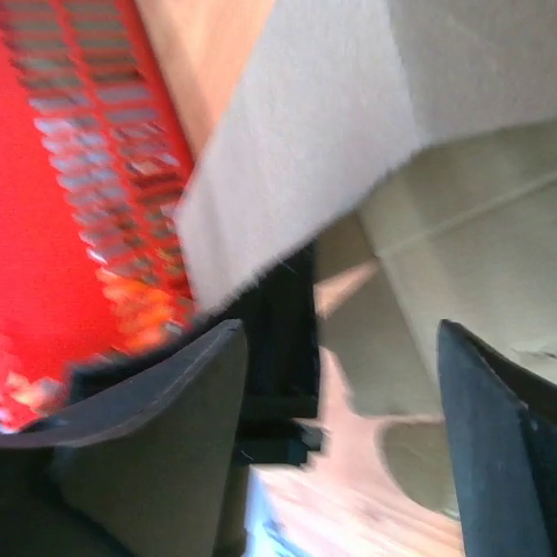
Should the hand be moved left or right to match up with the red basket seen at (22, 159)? Left.
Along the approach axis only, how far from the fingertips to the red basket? 21.8 centimetres.
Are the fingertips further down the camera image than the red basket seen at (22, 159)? Yes.
